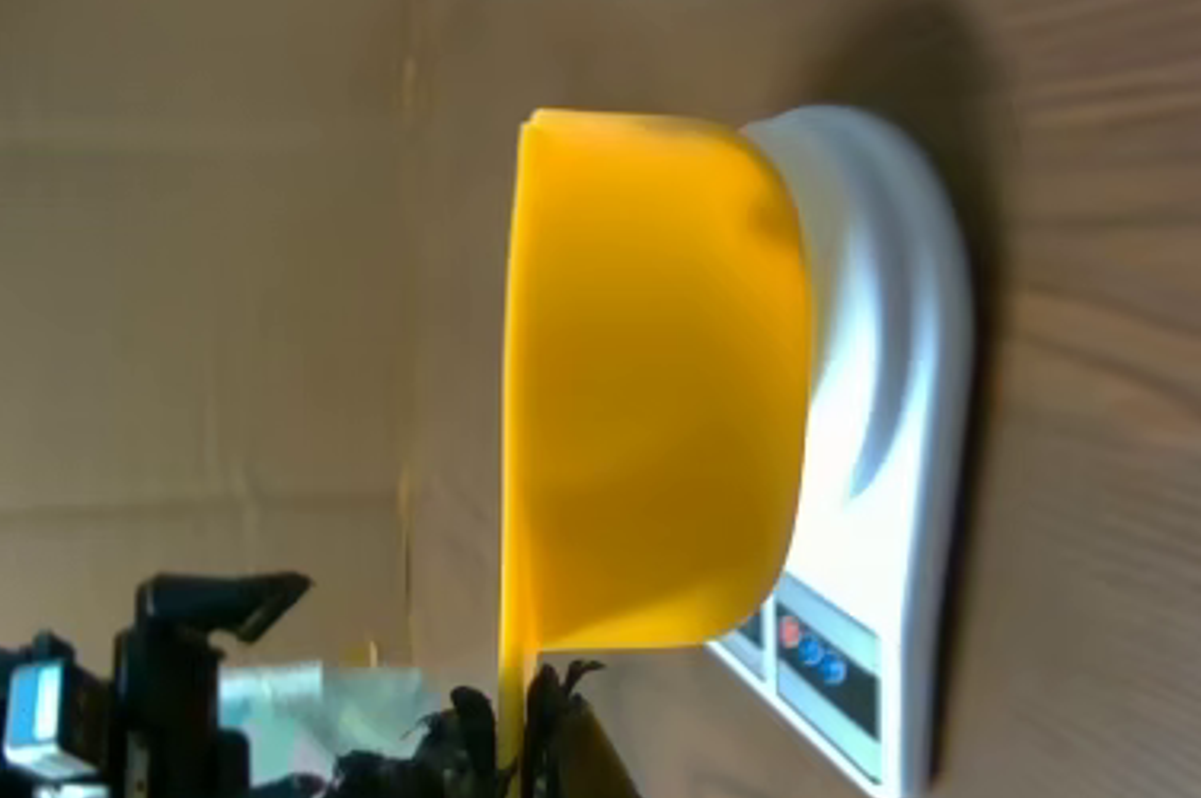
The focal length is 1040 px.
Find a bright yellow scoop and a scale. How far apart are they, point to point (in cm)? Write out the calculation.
Bright yellow scoop: pixel (688, 355), depth ~ 10.3 cm
Scale: pixel (835, 649), depth ~ 34.8 cm
Offset across the image ~ 12.9 cm
Depth offset = 34.8 - 10.3 = 24.5 cm
Distance = sqrt(offset across the image**2 + depth offset**2) = sqrt(12.9**2 + 24.5**2) = 27.7 cm
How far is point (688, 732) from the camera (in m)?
0.504
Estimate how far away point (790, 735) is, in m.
0.413
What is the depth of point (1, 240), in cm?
101.8
